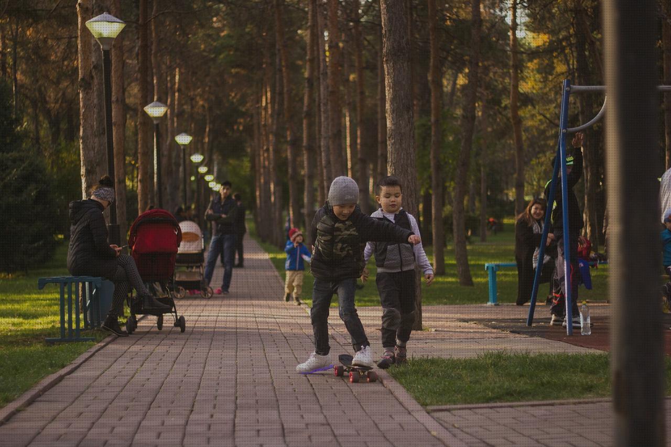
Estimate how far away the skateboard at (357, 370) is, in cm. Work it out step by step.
Opposite edges: (338, 359), (377, 378)
Real span ≈ 35.5 cm
Span in the image = sqrt((377 - 338)^2 + (378 - 359)^2) = 43 px
Focal length ≈ 980 px
Depth = focal length * real span / span in the image = 980 * 35.5 / 43 = 809.1 cm
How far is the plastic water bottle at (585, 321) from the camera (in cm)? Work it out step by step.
Opposite edges: (584, 302), (586, 335)
Real span ≈ 37.7 cm
Span in the image = sqrt((586 - 584)^2 + (335 - 302)^2) = 33 px
Depth = focal length * real span / span in the image = 980 * 37.7 / 33 = 1119.6 cm
